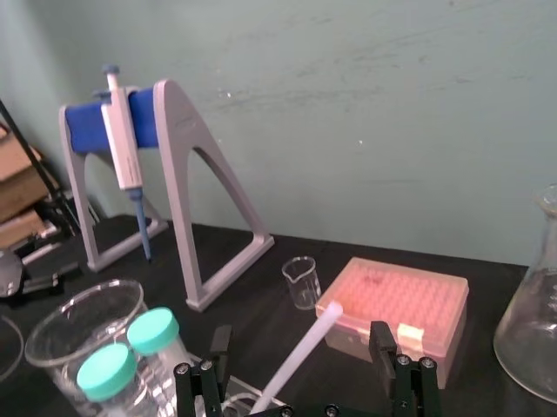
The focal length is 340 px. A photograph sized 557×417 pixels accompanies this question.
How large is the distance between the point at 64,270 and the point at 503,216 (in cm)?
68.7

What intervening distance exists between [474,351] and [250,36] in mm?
682

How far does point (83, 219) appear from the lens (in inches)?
22.87

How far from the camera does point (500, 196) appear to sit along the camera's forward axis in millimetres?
596

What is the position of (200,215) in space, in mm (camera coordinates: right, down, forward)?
(-267, 3, 1126)

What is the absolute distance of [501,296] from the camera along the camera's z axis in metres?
0.341

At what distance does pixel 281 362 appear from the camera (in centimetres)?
34.1

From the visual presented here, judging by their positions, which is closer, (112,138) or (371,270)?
(371,270)

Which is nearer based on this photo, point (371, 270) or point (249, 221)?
point (371, 270)

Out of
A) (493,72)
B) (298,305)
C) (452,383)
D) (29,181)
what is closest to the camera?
(452,383)

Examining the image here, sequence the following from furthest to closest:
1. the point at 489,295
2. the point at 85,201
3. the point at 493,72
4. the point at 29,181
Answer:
the point at 29,181, the point at 85,201, the point at 493,72, the point at 489,295

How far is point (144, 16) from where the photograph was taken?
84.5 cm

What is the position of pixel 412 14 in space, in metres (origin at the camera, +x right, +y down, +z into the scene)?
(0.205, -0.314, 0.532)

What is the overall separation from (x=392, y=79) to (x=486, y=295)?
40.7cm

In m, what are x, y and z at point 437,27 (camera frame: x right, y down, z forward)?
(0.239, -0.289, 0.523)

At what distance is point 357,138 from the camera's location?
0.691m

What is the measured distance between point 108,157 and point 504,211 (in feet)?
2.235

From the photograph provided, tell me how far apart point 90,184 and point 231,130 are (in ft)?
3.280

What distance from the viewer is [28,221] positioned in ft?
4.913

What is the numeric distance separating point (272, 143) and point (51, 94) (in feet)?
3.361

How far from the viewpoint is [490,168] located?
58.2cm

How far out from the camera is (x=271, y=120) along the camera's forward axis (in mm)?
785

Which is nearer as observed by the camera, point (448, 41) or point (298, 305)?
point (298, 305)
